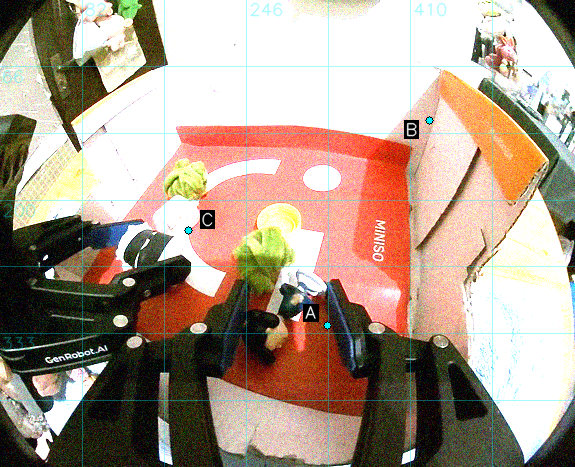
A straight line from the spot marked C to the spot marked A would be 0.124 metres long.
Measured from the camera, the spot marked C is 0.165 metres away.
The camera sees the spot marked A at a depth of 0.115 metres.
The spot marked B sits 0.138 metres from the camera.
